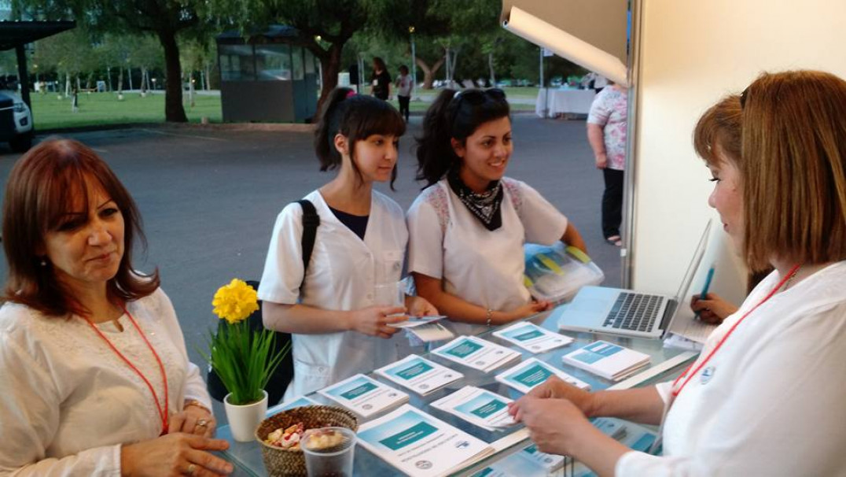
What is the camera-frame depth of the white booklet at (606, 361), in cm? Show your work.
Opposite edges: (562, 356), (649, 363)
Physical size across the line of sight ≈ 23.8 cm
Size in pixels = sqrt((649 - 562)^2 + (363 - 356)^2) = 87 px
Focal length ≈ 720 px
Depth = focal length * physical size / size in pixels = 720 * 23.8 / 87 = 197.0 cm
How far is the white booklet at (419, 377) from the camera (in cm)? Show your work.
Opposite edges: (375, 371), (463, 377)
Physical size across the line of sight ≈ 22.8 cm
Size in pixels = sqrt((463 - 375)^2 + (377 - 371)^2) = 88 px
Depth = focal length * physical size / size in pixels = 720 * 22.8 / 88 = 186.5 cm
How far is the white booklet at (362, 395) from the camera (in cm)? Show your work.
Opposite edges: (317, 392), (409, 400)
Physical size across the line of sight ≈ 22.2 cm
Size in pixels = sqrt((409 - 317)^2 + (400 - 392)^2) = 92 px
Depth = focal length * physical size / size in pixels = 720 * 22.2 / 92 = 173.7 cm
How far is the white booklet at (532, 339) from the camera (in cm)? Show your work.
Opposite edges: (492, 334), (573, 340)
Physical size across the line of sight ≈ 24.2 cm
Size in pixels = sqrt((573 - 492)^2 + (340 - 334)^2) = 81 px
Depth = focal length * physical size / size in pixels = 720 * 24.2 / 81 = 215.1 cm
